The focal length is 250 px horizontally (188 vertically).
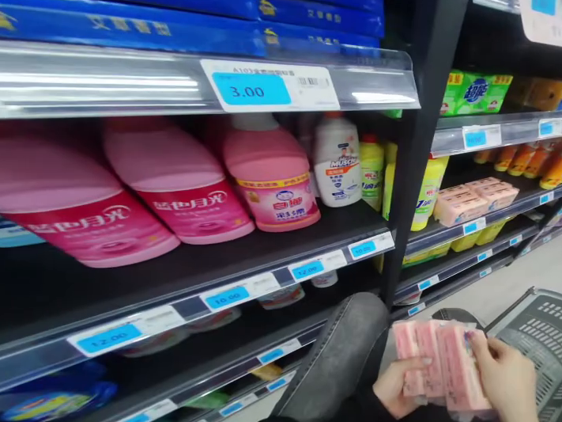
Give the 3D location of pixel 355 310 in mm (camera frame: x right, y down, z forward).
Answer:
(124, 254, 485)

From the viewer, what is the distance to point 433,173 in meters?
0.372

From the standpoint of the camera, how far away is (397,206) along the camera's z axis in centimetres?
36.0

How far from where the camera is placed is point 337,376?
0.377m

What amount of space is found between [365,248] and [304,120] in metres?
0.273

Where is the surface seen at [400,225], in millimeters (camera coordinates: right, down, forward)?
(174, 29, 386)

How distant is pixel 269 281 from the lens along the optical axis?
0.404 meters

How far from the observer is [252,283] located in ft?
1.322

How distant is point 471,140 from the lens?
280mm

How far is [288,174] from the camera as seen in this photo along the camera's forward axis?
0.374 m

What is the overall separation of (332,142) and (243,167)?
128mm

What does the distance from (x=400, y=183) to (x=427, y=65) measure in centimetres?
17.6

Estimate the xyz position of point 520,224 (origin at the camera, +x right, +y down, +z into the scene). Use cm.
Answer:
(92.2, 6.0, 76.6)

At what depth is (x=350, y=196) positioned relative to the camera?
480 millimetres

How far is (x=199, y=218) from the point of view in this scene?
16.77 inches

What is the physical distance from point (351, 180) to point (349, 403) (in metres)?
0.422

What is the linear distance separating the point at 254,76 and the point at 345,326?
477 millimetres
